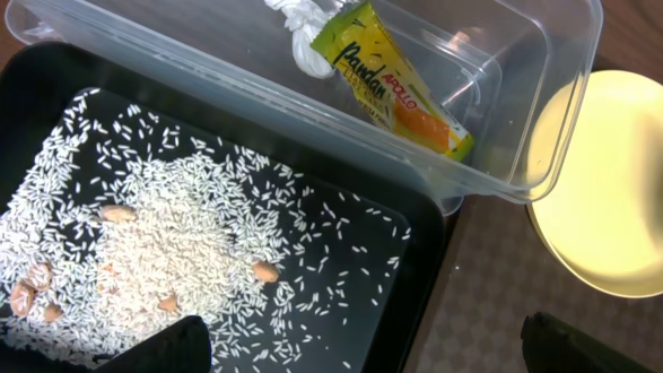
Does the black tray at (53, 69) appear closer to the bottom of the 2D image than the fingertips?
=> No.
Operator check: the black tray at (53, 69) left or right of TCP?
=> Left.
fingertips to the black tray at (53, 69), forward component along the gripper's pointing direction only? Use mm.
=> 159 millimetres.
